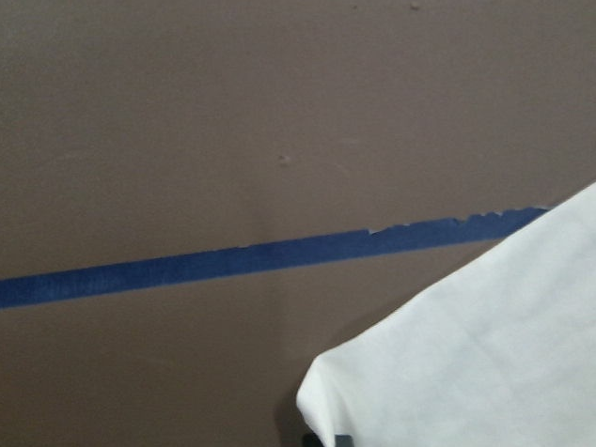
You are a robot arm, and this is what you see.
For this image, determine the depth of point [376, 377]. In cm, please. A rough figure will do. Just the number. 15
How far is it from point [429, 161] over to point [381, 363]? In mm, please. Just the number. 74
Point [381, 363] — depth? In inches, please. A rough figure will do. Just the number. 6
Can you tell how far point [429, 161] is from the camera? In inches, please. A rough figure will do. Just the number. 6
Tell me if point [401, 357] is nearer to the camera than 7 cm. no
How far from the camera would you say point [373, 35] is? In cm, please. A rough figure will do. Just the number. 15
